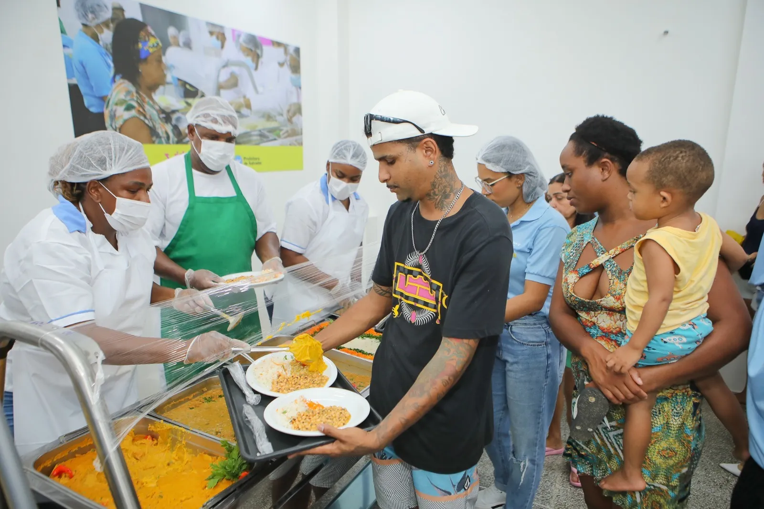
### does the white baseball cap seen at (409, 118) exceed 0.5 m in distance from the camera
yes

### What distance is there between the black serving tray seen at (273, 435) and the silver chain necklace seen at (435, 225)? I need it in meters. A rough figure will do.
around 0.6 m

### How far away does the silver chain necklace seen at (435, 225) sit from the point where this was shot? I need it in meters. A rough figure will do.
around 1.2 m

